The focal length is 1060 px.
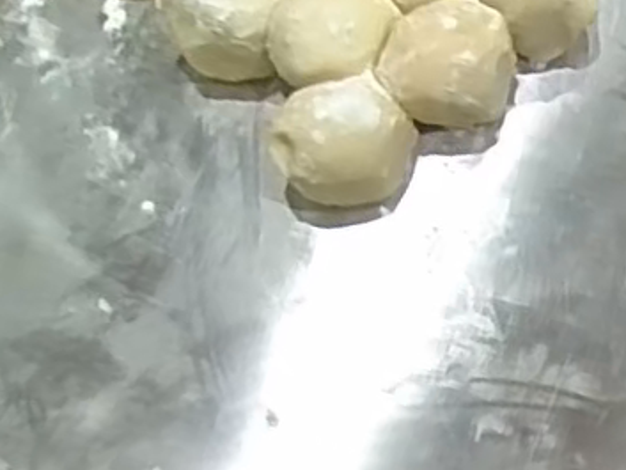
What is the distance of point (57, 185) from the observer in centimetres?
41.3

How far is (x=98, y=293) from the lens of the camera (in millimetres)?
395

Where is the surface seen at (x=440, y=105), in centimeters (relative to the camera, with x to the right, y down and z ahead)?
(4.5, -4.5, 36.7)

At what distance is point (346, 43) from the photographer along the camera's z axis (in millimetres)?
370

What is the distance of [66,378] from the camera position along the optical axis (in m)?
0.386

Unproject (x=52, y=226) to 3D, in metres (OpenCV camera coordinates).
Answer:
(-0.094, -0.004, 0.408)

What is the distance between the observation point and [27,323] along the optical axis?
1.292 feet

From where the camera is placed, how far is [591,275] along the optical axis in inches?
14.82

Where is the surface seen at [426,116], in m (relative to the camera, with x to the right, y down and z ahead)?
(0.041, -0.042, 0.375)

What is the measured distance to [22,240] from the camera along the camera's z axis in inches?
16.13

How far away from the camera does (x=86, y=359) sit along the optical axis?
38.8cm

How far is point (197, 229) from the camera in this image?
0.403 m
